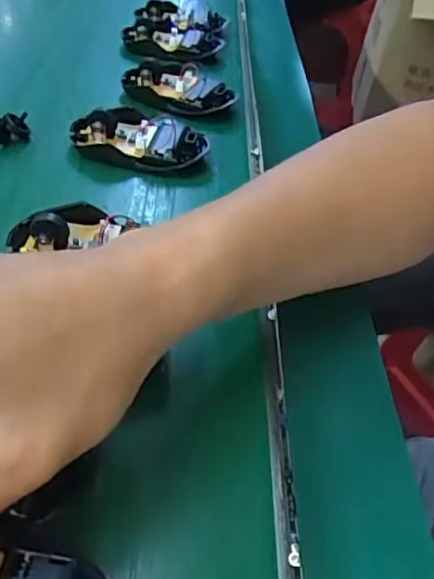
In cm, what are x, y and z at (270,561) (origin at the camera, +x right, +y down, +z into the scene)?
(2.2, 11.3, 23.7)

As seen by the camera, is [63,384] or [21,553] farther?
[21,553]

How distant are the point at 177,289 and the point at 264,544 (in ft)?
0.416

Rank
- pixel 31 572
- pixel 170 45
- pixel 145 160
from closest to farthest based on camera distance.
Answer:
pixel 31 572 < pixel 145 160 < pixel 170 45

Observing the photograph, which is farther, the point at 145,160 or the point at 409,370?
the point at 409,370

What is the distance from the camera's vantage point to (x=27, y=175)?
37.8 centimetres

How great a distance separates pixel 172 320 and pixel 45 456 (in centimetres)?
5.4

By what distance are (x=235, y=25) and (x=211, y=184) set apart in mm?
288

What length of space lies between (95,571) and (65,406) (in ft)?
0.219

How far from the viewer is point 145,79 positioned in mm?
460

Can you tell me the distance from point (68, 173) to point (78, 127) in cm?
3.5

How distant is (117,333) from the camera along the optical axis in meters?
0.162

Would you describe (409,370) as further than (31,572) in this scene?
Yes

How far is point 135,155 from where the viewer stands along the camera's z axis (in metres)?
0.389

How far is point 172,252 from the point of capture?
0.190 metres

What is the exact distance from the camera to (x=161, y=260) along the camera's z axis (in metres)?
0.186

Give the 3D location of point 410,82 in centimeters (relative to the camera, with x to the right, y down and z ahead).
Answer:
(36.5, -39.3, 107.8)

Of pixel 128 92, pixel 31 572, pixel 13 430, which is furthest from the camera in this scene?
pixel 128 92

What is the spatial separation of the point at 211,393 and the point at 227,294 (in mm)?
77

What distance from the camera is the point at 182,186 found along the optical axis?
0.377 meters

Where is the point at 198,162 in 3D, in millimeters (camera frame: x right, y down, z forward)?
(-12, -86, 382)

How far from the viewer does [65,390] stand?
0.154 m

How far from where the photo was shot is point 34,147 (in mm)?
384
